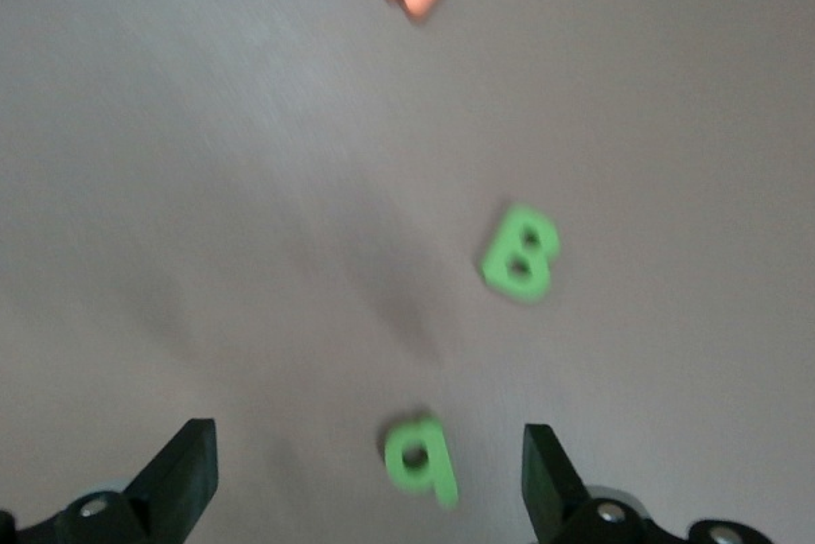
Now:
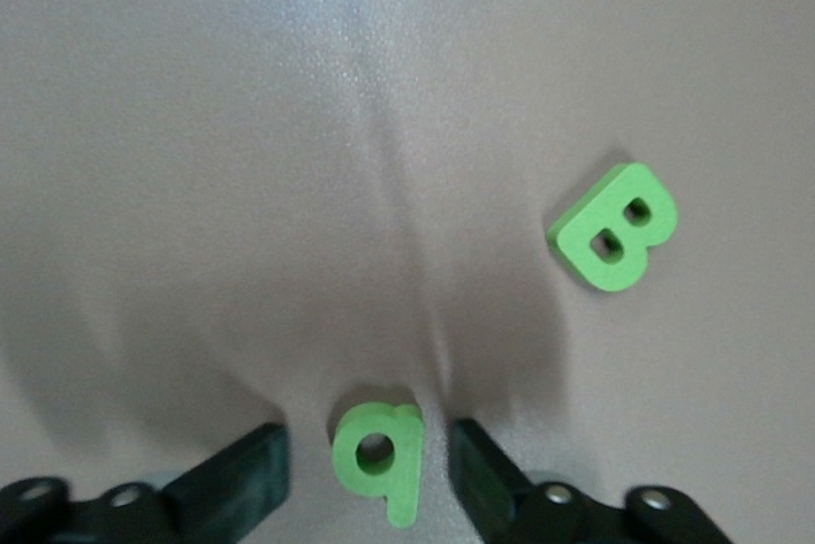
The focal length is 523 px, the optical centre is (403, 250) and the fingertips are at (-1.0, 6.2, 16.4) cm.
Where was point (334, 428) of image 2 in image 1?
[383, 448]
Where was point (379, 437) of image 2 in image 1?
[413, 444]
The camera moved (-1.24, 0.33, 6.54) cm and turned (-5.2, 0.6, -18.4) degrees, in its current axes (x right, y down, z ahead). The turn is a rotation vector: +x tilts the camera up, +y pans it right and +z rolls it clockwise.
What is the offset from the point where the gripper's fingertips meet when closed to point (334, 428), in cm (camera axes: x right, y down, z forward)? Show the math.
In image 1: (383, 448)
Lens distortion: small
Corrected for the turn = (383, 448) rotated by (5.2, -0.6, 18.4) degrees = (326, 380)
Shift in y = 380 − 428 = -48 px
Pixels from centre = 380 − 250 = 130 px
Depth = (focal length × move down − pixels from centre × move ahead) ÷ shift = (523 × 0.33 − 130 × 6.54) ÷ (-48) = (172.59 − 850.2) ÷ (-48) = -677.61 ÷ (-48) = 14.1 cm
Right of the camera = (x − centre x) × depth ÷ focal length = (334 − 403) × 14.1 ÷ 523 = -1.9 cm
Down from the camera = (y − centre y) × depth ÷ focal length = (428 − 250) × 14.1 ÷ 523 = 4.8 cm
From the fingertips = (right, down, depth) − fingertips = (-1.9, 4.8, 14.1) − (-1.0, 6.2, 16.4) = (-0.9, -1.4, -2.3) cm
Between the fingers? maybe
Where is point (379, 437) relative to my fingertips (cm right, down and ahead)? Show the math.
In image 1: (413, 444)
Lens distortion: small
Corrected for the turn = (413, 444) rotated by (5.2, -0.6, 18.4) degrees = (355, 385)
Shift in y = 385 − 437 = -52 px
Pixels from centre = 385 − 250 = 135 px
Depth = (focal length × move down − pixels from centre × move ahead) ÷ shift = (523 × 0.33 − 135 × 6.54) ÷ (-52) = (172.59 − 882.9) ÷ (-52) = -710.31 ÷ (-52) = 13.7 cm
Right of the camera = (x − centre x) × depth ÷ focal length = (379 − 403) × 13.7 ÷ 523 = -0.6 cm
Down from the camera = (y − centre y) × depth ÷ focal length = (437 − 250) × 13.7 ÷ 523 = 4.9 cm
From the fingertips = (right, down, depth) − fingertips = (-0.6, 4.9, 13.7) − (-1.0, 6.2, 16.4) = (0.4, -1.3, -2.7) cm
Between the fingers? maybe
